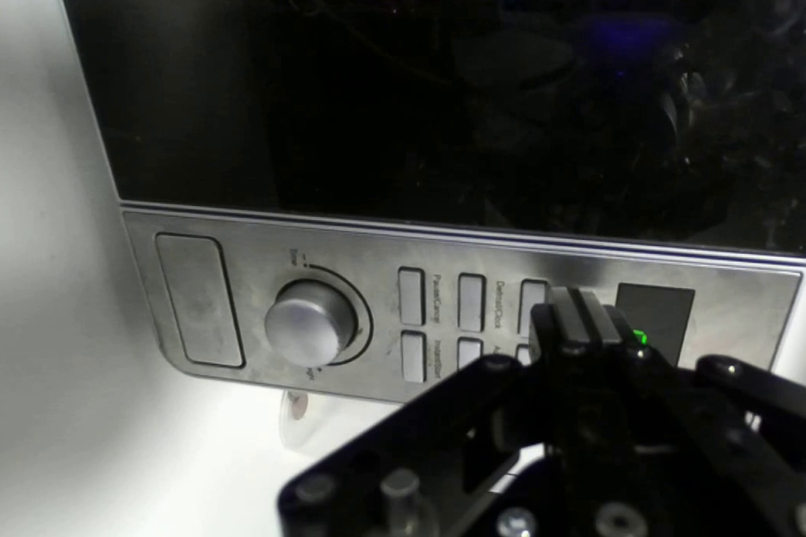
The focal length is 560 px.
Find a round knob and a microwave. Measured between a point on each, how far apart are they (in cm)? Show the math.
Round knob: pixel (312, 314), depth ~ 19.5 cm
Microwave: pixel (408, 152), depth ~ 17.7 cm
Difference across the image ~ 6.3 cm
Depth difference = 19.5 - 17.7 = 1.8 cm
Distance = sqrt(difference across the image**2 + depth difference**2) = sqrt(6.3**2 + 1.8**2) = 6.6 cm
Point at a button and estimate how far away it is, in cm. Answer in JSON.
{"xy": [469, 281], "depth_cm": 19.2}
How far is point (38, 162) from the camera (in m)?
0.197
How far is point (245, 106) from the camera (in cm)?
18.0
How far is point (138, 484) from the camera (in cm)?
26.6
